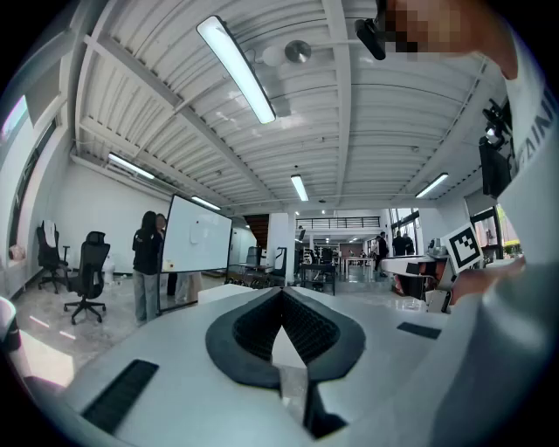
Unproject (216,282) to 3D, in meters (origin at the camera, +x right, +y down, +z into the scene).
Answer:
(-2.174, 2.016, 4.040)

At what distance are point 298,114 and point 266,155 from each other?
3.357 ft

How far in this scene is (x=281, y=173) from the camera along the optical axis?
288.8 centimetres

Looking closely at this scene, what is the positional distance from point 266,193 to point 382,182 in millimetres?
3057

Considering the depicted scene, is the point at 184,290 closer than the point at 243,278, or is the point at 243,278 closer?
the point at 184,290

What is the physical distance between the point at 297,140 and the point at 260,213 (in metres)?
3.34

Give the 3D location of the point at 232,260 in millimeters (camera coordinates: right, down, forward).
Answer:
(-2219, 1751, 5912)

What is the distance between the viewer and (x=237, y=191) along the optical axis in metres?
3.95

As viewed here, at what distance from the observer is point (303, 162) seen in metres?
2.46

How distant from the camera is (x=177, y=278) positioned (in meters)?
2.10

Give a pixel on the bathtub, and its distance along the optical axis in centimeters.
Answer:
[220,293], 154.6 centimeters

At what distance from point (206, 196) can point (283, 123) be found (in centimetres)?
370.3

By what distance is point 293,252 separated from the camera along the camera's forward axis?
14.188 feet

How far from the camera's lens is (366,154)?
1975mm

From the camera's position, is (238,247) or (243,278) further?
(238,247)

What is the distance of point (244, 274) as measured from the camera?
183.78 inches

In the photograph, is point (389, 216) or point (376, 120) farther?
point (389, 216)

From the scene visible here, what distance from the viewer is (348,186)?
3.18 meters
